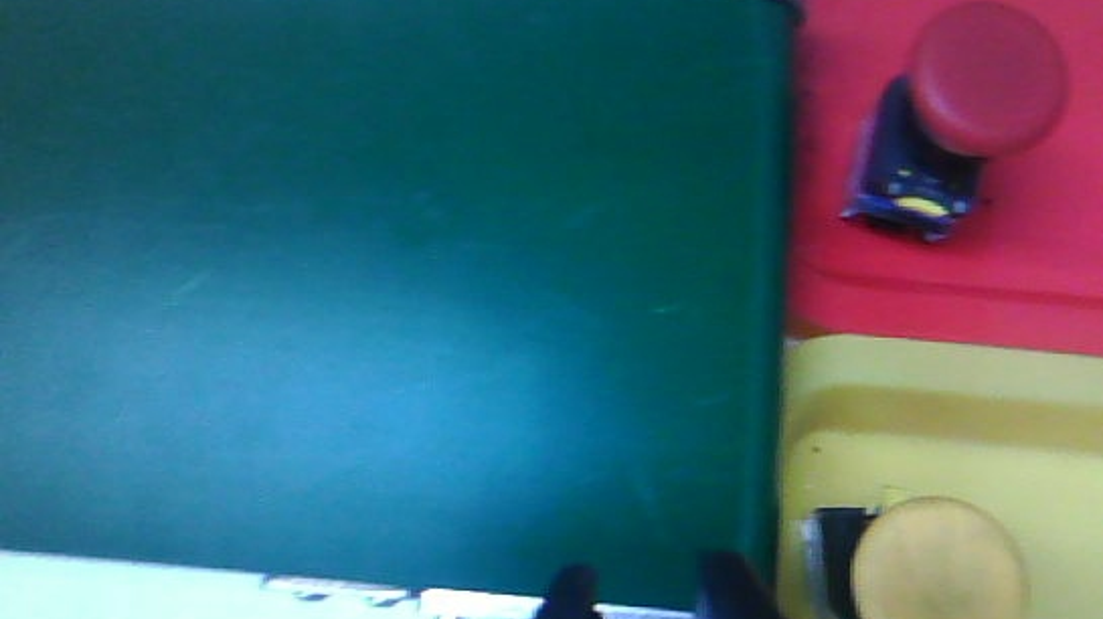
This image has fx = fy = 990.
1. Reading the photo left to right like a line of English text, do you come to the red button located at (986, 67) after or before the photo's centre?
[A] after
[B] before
[A]
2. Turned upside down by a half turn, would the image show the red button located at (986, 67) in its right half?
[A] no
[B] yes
[A]
